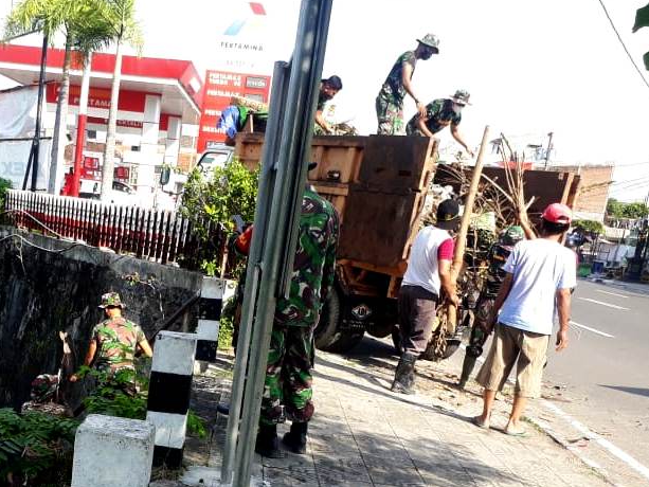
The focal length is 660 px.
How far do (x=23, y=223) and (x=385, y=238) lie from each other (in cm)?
701

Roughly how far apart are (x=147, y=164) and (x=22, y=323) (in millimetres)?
18471

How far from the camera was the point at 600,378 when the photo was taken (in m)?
8.59

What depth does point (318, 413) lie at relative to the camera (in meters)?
4.86

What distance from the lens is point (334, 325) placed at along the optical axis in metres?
7.15

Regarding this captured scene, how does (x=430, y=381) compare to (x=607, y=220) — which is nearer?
(x=430, y=381)

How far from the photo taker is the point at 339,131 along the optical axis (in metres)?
8.08

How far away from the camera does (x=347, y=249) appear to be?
22.8ft

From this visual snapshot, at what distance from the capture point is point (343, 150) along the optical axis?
7038 mm

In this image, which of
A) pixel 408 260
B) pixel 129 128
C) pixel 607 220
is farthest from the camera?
pixel 607 220

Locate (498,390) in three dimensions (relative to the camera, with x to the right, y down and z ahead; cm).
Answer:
(134, 113, 510)

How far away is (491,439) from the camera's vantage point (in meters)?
4.91

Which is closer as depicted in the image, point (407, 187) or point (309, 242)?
point (309, 242)

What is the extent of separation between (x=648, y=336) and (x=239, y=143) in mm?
9404

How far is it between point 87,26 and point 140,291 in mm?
14360

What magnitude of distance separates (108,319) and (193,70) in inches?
959

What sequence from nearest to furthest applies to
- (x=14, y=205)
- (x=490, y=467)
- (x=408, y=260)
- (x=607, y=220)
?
(x=490, y=467) < (x=408, y=260) < (x=14, y=205) < (x=607, y=220)

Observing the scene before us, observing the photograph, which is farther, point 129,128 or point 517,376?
point 129,128

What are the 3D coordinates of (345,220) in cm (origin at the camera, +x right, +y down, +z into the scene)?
(22, -24, 702)

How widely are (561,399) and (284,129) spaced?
19.5ft

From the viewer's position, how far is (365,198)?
679 centimetres

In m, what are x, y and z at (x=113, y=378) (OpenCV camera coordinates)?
(-1.29, 0.83, 4.06)

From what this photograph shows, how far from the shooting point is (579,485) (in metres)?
4.20
